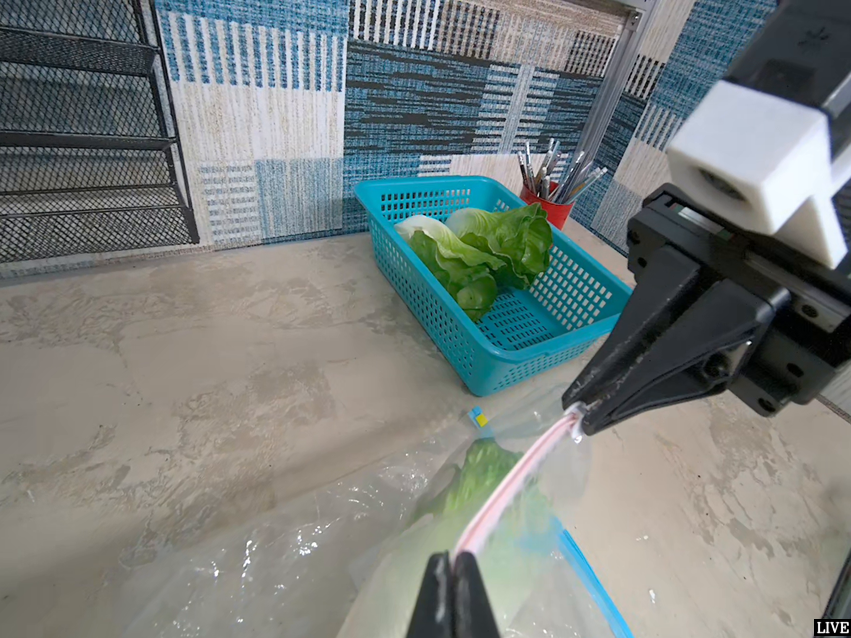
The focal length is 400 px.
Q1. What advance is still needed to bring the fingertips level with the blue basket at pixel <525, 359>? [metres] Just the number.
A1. 0.269

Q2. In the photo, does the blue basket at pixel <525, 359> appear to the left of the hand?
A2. no

